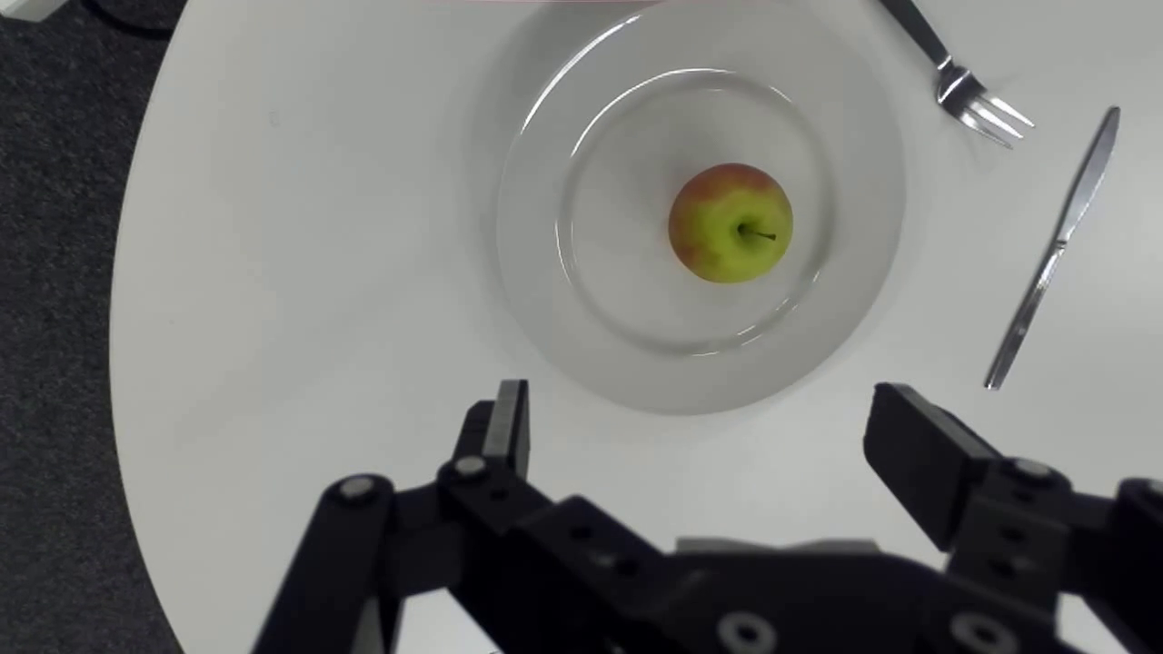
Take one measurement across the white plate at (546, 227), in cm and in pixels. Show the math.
True span ≈ 25.4 cm
Edge pixels: (497, 207), (905, 207)
Apparent span = 905 − 497 = 408 px
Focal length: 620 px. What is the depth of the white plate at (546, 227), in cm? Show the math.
Distance from the camera = focal length × true span ÷ apparent span = 620 × 25.4 ÷ 408 = 38.6 cm
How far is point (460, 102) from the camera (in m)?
0.365
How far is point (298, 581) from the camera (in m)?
0.085
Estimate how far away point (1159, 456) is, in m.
0.509
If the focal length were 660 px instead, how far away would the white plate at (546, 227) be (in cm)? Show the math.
Distance from the camera = focal length × true span ÷ apparent span = 660 × 25.4 ÷ 408 = 41.1 cm
